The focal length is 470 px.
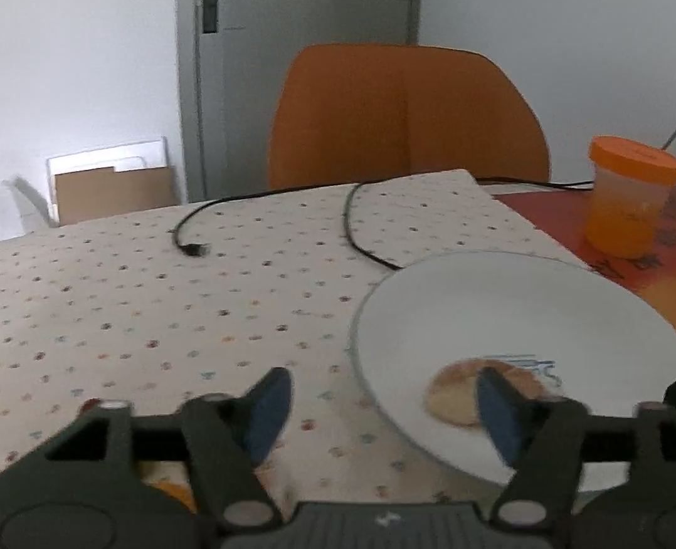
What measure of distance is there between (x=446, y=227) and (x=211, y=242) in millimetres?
227

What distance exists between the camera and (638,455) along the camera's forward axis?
67 millimetres

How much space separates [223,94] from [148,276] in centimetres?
132.8

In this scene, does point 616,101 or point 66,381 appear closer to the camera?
point 66,381

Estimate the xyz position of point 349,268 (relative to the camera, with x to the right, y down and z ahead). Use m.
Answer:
(0.009, -0.005, 0.378)

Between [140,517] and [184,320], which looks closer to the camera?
[140,517]

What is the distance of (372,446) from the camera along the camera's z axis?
22.8 centimetres

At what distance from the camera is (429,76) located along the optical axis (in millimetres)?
728

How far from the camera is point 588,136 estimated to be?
3.094 feet

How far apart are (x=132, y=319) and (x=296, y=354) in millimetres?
128

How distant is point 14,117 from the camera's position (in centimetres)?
129.7

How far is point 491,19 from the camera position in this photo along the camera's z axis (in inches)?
46.40

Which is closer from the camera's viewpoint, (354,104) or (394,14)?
(354,104)

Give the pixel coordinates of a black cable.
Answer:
(251,195)

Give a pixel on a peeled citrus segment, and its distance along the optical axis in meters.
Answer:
[458, 390], 0.236 meters

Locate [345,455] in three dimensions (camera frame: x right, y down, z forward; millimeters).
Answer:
(2, 91, 223)

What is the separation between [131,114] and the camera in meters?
1.455

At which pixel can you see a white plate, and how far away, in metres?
(517, 306), 0.309 metres

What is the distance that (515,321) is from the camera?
30.2cm

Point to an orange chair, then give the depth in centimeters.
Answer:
[404,124], 73.5 centimeters

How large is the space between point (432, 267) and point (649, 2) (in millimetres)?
847
